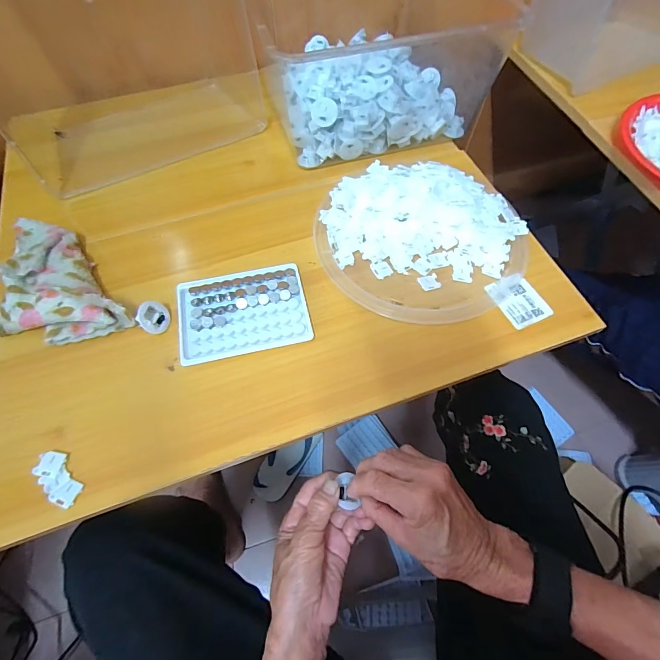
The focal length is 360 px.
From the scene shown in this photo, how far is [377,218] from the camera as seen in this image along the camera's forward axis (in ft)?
1.339

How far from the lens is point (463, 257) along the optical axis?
40.2cm

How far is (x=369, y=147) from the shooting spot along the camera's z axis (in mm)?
465

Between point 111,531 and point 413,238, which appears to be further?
point 413,238

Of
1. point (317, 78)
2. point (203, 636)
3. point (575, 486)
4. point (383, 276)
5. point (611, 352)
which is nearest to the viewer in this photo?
point (203, 636)

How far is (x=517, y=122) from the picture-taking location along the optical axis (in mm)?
805

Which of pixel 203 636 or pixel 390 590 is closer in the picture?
pixel 203 636

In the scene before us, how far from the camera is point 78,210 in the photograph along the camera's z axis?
46.9cm

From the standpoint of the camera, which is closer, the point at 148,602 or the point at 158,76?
the point at 148,602

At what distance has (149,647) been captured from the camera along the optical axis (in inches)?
10.95

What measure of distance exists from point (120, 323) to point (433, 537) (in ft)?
1.130

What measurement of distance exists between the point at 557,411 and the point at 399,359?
643mm

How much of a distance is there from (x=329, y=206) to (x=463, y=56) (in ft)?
1.179

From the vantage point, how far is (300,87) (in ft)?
1.457

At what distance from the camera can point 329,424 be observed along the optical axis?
0.324 metres

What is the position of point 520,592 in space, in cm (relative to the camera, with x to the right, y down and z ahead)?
(13.8, 19.0, 26.0)

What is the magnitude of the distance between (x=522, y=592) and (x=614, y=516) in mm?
318

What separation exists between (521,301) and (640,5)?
0.604 meters

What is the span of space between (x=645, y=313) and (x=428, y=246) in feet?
1.370

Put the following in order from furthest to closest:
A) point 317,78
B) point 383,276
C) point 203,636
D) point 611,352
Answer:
1. point 611,352
2. point 317,78
3. point 383,276
4. point 203,636

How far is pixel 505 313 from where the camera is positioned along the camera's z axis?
0.378m

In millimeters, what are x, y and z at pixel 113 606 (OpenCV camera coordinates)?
(-173, 222, 287)

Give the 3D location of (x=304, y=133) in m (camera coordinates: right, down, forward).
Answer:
(-0.031, -0.247, 0.451)
